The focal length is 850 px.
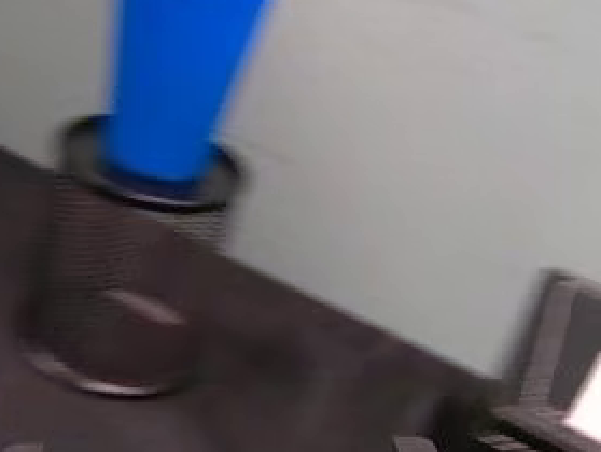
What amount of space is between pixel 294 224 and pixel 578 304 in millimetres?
475

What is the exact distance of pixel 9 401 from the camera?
337 millimetres

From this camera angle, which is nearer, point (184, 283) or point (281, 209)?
point (184, 283)

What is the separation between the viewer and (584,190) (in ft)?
2.387

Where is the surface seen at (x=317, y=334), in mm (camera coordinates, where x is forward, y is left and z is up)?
(456, -8, -57)

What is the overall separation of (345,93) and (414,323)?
0.225 metres

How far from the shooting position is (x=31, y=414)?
33.5 cm

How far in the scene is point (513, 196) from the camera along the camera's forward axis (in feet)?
2.452

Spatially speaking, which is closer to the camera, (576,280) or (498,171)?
(576,280)

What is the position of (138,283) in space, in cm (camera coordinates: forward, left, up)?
(33.9, 6.5, -2.3)

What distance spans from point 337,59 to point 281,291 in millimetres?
331

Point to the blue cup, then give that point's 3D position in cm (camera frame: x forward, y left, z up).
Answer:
[179,74], at (31.7, 4.6, 5.8)

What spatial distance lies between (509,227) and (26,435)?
524mm

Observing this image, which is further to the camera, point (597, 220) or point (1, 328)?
point (597, 220)

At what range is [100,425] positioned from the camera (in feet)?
1.122

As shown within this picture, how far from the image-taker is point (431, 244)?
30.93 inches

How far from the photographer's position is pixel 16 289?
0.405 meters

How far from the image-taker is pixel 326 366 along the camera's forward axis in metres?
0.432
